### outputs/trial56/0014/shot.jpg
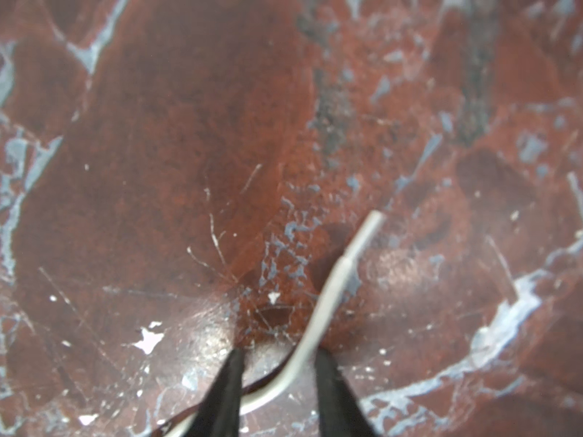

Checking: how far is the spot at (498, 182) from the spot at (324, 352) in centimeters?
about 7.9 cm
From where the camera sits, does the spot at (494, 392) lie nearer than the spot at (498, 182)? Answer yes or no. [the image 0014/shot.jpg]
no
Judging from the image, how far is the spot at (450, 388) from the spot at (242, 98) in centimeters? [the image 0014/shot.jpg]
about 12.8 cm
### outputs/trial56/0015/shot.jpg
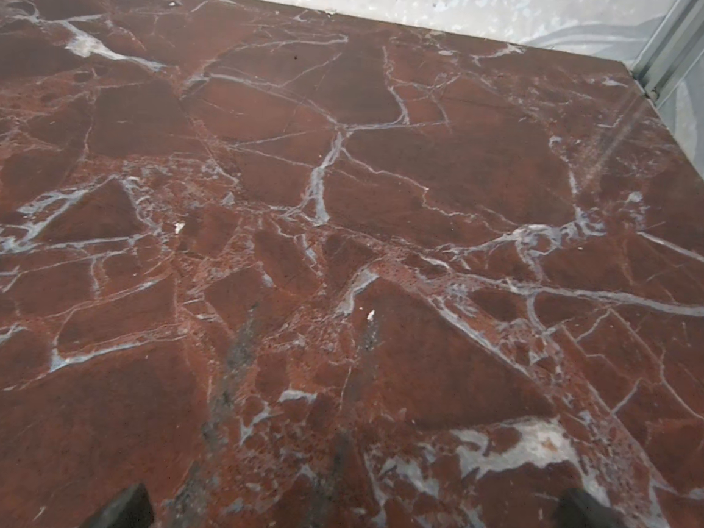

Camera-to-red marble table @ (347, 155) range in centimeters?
about 25.4 cm
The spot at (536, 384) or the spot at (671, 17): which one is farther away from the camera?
the spot at (671, 17)
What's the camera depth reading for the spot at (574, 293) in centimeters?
about 22.0 cm
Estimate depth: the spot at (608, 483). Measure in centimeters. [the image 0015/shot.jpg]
about 16.5 cm
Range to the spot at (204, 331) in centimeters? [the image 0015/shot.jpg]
about 17.4 cm
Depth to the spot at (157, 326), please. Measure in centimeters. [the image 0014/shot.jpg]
about 9.1 cm
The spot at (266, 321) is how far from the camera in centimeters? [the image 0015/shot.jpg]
about 18.2 cm
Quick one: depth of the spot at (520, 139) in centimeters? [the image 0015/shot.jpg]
about 29.4 cm
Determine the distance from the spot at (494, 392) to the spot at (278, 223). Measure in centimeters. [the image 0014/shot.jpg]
about 10.9 cm
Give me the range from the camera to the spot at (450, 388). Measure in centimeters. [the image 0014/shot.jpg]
about 10.2 cm
